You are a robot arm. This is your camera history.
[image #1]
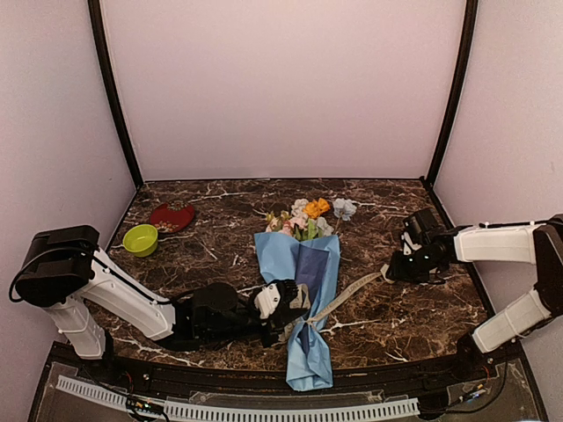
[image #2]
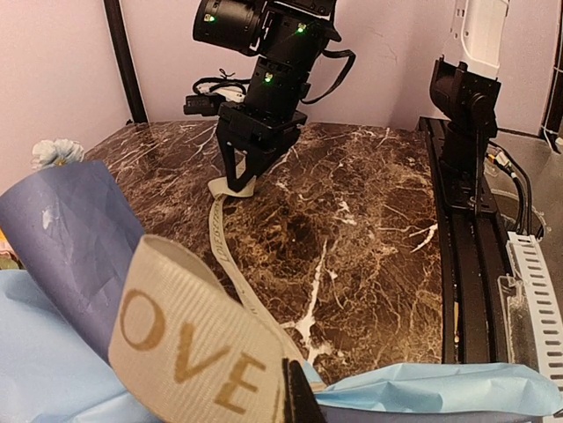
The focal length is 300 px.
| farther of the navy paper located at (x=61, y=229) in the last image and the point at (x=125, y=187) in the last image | point at (x=125, y=187) in the last image |
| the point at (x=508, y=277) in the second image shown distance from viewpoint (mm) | 214 |
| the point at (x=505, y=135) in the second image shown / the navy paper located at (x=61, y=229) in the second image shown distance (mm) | 659 |
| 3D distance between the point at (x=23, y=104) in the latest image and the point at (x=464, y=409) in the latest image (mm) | 771 |
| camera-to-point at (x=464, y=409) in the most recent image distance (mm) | 90 |
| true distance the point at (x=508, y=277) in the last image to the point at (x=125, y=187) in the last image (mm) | 515 |
